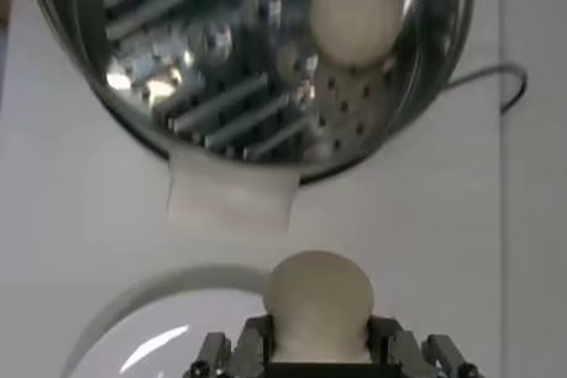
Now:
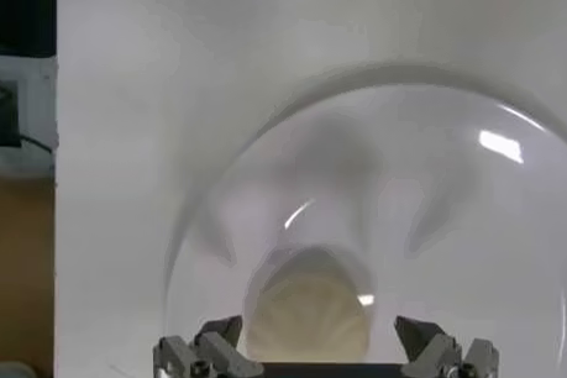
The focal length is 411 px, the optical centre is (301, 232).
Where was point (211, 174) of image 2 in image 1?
[86, 339]
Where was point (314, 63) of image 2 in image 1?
[158, 267]
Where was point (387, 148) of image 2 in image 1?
[200, 324]
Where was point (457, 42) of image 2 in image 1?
[250, 253]
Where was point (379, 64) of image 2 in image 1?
[201, 267]
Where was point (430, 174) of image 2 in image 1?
[230, 338]
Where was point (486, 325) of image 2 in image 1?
out of view
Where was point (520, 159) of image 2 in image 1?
hidden
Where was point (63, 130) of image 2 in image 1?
out of view
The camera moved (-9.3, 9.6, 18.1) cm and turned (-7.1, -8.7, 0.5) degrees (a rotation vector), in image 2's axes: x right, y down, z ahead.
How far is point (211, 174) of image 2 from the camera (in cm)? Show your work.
Match in image 1: (86, 339)
Lens distortion: small
Corrected for the turn = (86, 339) rotated by (7.1, 8.7, -0.5) degrees = (165, 283)
Parallax in y = 283 − 174 = 109 px
Pixels from centre = 283 − 232 = 51 px
Depth = (focal length × move down − pixels from centre × move ahead) / parallax = (411 × 9.6 − 51 × 18.1) / 109 = (3945.6 − 923.1) / 109 = 3022.5 / 109 = 27.7 cm
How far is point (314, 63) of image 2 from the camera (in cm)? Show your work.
Match in image 1: (158, 267)
Lens distortion: small
Corrected for the turn = (158, 267) rotated by (7.1, 8.7, -0.5) degrees = (225, 216)
Parallax in y = 216 − 63 = 153 px
Pixels from centre = 216 − 232 = -16 px
Depth = (focal length × move down − pixels from centre × move ahead) / parallax = (411 × 9.6 − (-16) × 18.1) / 153 = (3945.6 − (-289.6)) / 153 = 4235.2 / 153 = 27.7 cm
